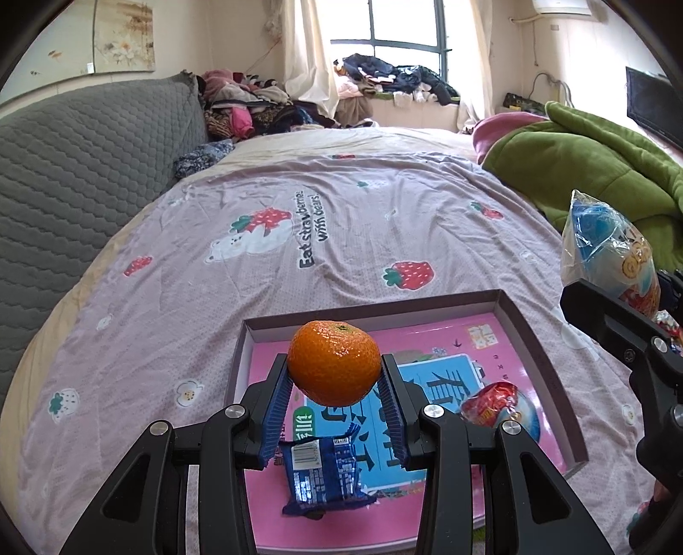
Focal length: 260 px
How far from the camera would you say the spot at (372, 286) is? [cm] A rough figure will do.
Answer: Roughly 34 cm from the viewpoint.
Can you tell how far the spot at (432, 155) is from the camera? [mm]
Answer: That's 751 mm.
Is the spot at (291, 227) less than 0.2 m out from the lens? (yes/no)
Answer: No.
